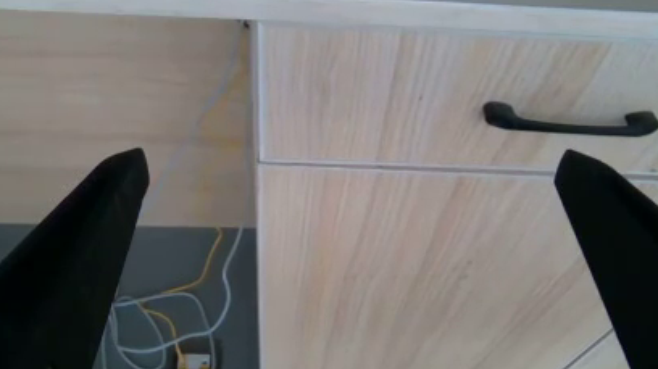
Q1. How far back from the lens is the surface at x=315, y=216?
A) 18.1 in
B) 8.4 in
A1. A) 18.1 in

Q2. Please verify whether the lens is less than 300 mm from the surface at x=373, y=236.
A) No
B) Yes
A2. A) No

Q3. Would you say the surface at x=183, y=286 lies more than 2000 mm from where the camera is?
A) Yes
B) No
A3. B) No

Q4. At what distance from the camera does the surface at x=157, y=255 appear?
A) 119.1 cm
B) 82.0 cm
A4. A) 119.1 cm

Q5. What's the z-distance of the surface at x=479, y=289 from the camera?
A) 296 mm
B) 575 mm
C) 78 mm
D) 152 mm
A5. B) 575 mm

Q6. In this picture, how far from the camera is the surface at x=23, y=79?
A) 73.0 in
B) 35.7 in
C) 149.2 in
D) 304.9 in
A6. B) 35.7 in

